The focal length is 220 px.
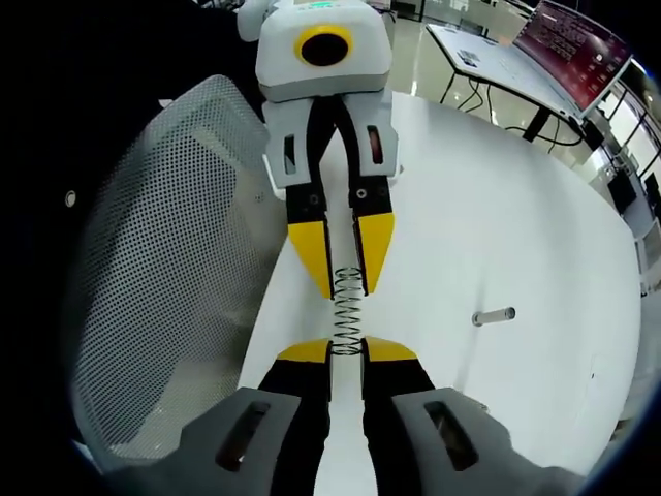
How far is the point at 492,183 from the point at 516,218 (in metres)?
0.07

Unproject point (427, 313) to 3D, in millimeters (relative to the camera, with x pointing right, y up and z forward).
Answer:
(87, -69, 197)

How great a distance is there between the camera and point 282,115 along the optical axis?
117 millimetres

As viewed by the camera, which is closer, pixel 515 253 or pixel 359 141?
pixel 359 141

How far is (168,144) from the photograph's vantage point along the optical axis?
12.4 cm

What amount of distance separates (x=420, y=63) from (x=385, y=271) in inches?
98.67

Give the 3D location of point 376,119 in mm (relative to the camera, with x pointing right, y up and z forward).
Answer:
(23, 76, 117)

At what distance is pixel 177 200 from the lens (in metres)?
0.15

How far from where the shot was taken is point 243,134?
18.2 centimetres

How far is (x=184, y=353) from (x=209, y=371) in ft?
0.12

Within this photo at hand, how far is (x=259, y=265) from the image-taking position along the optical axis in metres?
0.25

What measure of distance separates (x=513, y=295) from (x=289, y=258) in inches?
10.56

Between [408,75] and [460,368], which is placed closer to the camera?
[460,368]

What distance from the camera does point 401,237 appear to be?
0.23 meters

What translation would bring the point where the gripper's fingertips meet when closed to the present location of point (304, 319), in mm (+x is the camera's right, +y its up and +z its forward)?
(-37, -11, 75)

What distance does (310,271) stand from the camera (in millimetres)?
131

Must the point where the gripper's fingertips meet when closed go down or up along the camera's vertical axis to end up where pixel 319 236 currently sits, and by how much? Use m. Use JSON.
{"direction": "up", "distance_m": 0.066}

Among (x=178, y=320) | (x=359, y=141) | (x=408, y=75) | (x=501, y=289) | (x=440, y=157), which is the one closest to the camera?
(x=359, y=141)

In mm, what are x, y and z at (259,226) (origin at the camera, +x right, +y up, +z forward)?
(-93, 20, 246)

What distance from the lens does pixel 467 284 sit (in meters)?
0.21

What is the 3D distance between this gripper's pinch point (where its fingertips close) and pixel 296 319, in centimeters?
8.8

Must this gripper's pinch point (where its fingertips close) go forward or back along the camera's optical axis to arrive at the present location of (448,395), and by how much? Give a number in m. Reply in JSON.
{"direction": "back", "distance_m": 0.076}

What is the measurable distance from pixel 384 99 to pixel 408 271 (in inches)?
6.36

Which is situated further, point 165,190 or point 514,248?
point 514,248

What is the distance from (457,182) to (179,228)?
0.33 m

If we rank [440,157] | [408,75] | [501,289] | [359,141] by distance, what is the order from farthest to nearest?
[408,75]
[440,157]
[501,289]
[359,141]

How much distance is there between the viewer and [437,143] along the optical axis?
29.3cm
